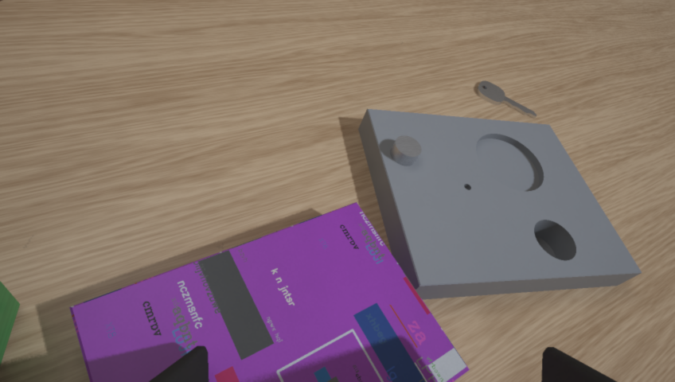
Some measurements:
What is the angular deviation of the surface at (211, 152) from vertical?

About 90°

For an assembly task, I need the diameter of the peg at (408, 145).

About 1.5 cm

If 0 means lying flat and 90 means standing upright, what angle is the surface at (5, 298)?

About 90°

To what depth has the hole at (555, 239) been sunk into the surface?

About 1.6 cm

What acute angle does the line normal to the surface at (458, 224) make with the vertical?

About 0°

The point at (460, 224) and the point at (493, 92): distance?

About 15.5 cm

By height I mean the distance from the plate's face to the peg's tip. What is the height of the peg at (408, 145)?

About 0.8 cm

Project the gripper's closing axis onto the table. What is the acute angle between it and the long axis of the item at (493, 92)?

About 26°

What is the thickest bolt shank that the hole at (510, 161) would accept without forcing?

About 4.5 cm

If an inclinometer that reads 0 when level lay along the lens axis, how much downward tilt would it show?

About 50°

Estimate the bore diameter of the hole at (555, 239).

About 2.5 cm

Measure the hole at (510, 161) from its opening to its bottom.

About 0.5 cm

